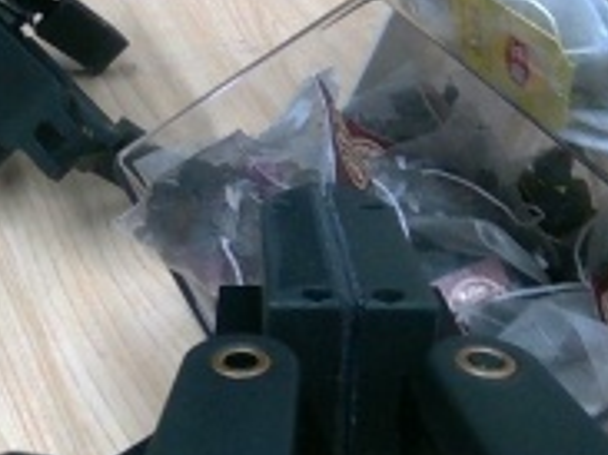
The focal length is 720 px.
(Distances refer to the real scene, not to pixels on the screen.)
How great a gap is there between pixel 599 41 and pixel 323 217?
5.8 centimetres

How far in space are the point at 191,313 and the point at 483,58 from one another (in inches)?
5.94

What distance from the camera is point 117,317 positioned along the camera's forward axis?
25.9 cm

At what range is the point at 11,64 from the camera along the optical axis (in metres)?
0.228

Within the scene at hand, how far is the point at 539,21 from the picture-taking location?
134 millimetres

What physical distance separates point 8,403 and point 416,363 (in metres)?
0.186

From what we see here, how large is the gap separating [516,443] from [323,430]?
0.028 metres

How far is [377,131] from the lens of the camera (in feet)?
0.690

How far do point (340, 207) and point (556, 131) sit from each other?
2.34 inches

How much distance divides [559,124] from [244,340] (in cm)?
9.9

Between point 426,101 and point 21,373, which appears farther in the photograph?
point 21,373

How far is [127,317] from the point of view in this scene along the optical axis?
0.260m

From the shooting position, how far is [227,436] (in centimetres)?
6.2

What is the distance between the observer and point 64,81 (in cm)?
24.7

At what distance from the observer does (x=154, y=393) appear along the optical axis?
24.2 centimetres

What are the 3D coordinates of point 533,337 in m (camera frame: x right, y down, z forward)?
(0.047, 0.023, 0.155)

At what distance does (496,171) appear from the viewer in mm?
189

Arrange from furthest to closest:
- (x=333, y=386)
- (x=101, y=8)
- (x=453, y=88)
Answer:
(x=101, y=8)
(x=453, y=88)
(x=333, y=386)

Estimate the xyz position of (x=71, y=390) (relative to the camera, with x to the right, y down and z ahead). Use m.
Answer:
(-0.078, 0.054, 0.236)

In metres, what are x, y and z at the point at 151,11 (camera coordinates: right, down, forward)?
(-0.087, -0.122, 0.400)

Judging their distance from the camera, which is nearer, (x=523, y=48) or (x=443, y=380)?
(x=443, y=380)

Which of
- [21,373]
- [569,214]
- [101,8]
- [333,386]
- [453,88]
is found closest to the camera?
[333,386]

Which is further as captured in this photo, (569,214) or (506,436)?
(569,214)
